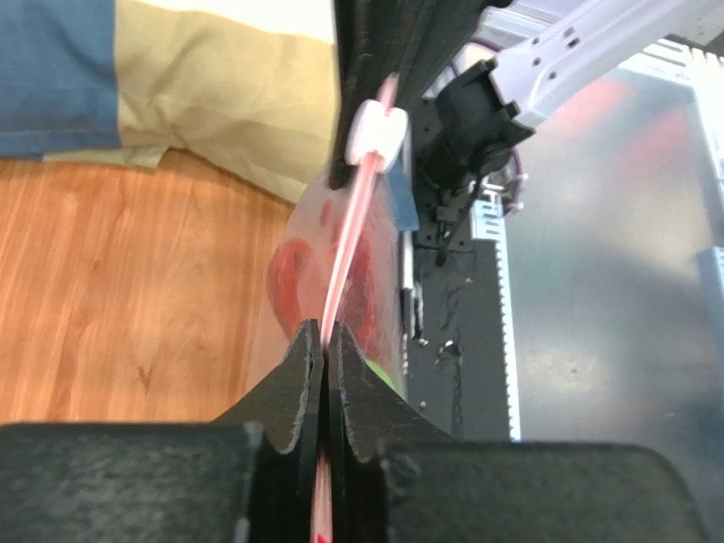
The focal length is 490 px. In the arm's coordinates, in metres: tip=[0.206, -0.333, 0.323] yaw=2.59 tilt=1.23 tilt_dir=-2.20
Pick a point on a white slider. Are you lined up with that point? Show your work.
White slider: pixel (377, 133)
Where the gripper would land if lowered straight down: (244, 413)
Offset right in the image ≈ 0.004 m
Offset up in the image ≈ 0.047 m
Image right, in the arm's axes = (cos(yaw), sin(yaw)) = (cos(2.59), sin(2.59)) = (-0.852, 0.524)
Image up, in the arm's axes = (-sin(yaw), cos(yaw)) = (-0.524, -0.852)
Move = offset right × image right + offset up × image up = 0.004 × (-0.852, 0.524) + 0.047 × (-0.524, -0.852) = (-0.028, -0.038) m
New position = tip + move = (0.206, -0.333) + (-0.028, -0.038) = (0.178, -0.371) m
Distance to move = √((-0.028)² + (-0.038)²) = 0.047 m
Lined up (within 0.02 m)? 0.047 ≥ 0.02, so no
